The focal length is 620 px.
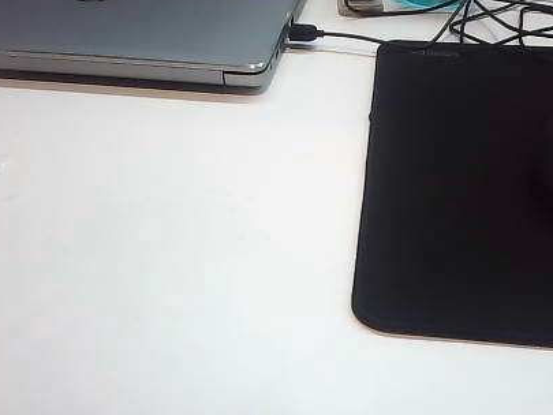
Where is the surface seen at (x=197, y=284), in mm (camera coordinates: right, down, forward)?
(-35, 34, 281)

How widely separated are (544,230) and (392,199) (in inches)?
2.94

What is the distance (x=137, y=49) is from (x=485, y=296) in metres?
0.288

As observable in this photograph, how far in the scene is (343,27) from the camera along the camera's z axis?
19.74 inches

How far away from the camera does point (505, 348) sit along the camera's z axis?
0.795 feet

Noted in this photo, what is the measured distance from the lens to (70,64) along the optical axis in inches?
16.95

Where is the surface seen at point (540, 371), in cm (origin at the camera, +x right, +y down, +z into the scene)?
(10.1, 6.3, 23.3)

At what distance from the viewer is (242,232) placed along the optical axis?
0.307 metres

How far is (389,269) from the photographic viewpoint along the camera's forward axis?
0.909ft

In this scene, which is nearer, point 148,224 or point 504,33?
point 148,224

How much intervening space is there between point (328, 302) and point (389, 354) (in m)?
0.037

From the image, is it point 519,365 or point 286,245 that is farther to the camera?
point 286,245

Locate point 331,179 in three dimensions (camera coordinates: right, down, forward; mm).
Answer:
(30, -15, 338)

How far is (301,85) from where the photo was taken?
0.426 meters

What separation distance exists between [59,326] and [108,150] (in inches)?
5.24

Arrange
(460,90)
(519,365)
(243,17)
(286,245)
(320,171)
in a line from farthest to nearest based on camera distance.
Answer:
(243,17), (460,90), (320,171), (286,245), (519,365)

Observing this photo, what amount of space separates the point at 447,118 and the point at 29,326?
25.7 centimetres

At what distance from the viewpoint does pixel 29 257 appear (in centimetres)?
30.2

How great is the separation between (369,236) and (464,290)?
0.174 ft

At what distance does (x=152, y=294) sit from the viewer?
27.8 cm

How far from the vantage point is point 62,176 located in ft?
1.157

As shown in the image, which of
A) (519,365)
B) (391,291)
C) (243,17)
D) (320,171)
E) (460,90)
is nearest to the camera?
(519,365)

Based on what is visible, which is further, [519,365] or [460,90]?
[460,90]
